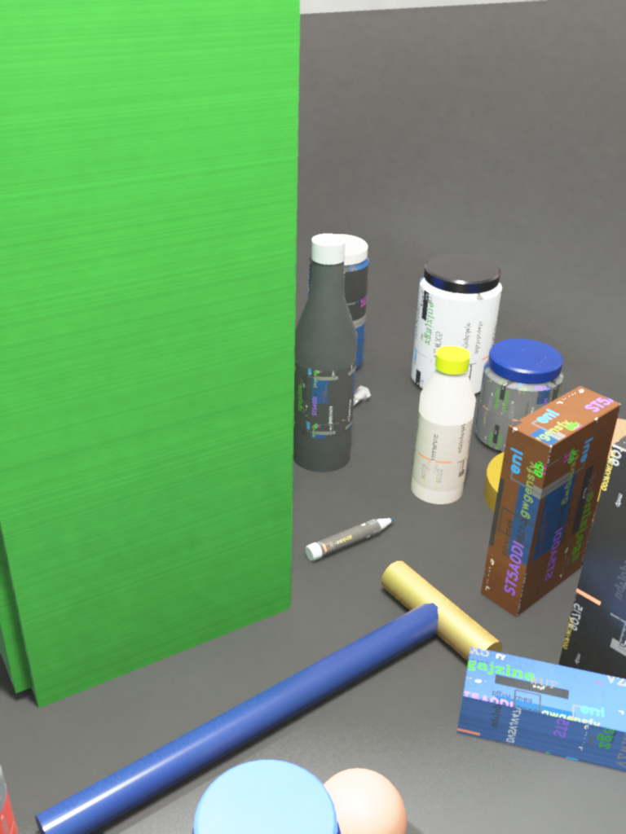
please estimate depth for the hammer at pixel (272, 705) 602 mm
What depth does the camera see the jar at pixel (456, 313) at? 946 mm
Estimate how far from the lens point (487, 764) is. 594 mm
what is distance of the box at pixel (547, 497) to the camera 655 mm
